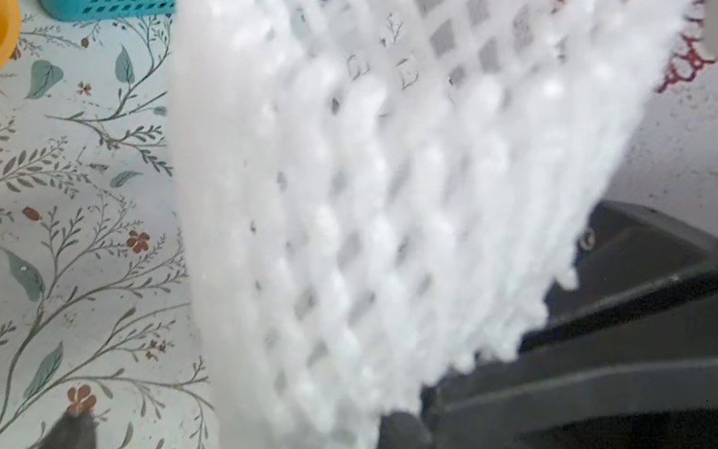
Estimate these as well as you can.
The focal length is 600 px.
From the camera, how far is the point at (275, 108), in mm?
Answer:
66 mm.
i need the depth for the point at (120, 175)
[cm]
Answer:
34.1 cm.
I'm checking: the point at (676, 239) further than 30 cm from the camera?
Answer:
No.
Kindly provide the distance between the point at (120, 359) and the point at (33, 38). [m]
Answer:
0.193 m.
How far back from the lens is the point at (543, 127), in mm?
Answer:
74 mm.
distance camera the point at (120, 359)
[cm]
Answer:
30.3 cm.
